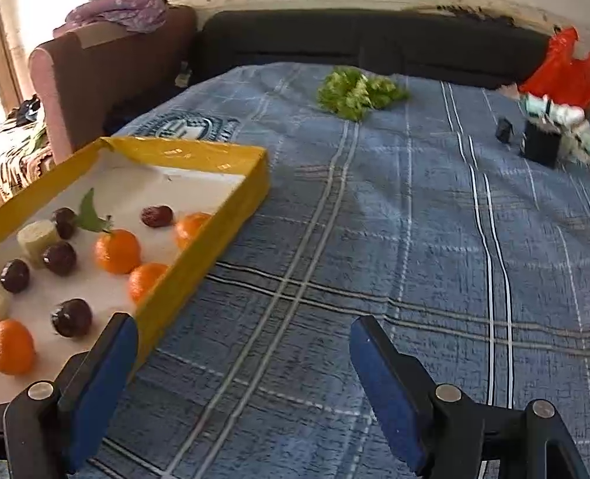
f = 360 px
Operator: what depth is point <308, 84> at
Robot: Close to 61.2 cm.
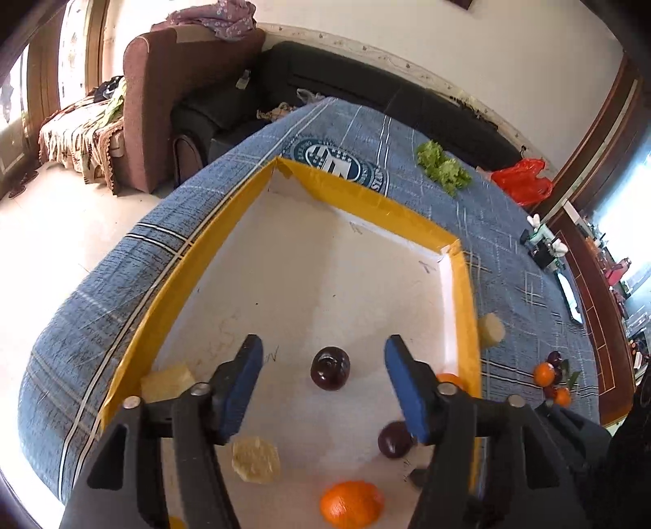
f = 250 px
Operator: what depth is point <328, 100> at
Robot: Close to 51.5 cm.
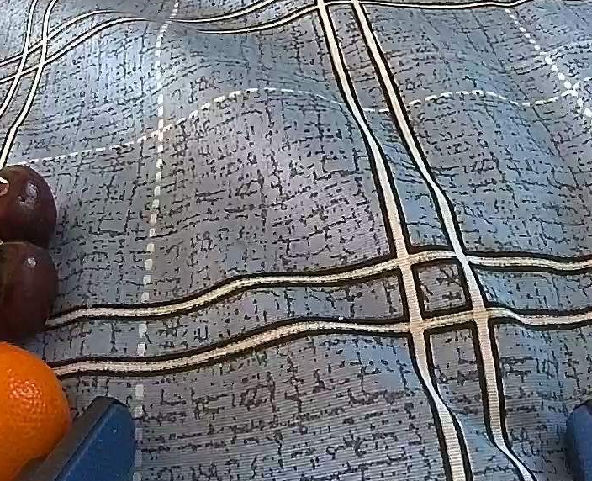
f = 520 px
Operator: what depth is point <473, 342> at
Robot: Close to 10.3 cm.
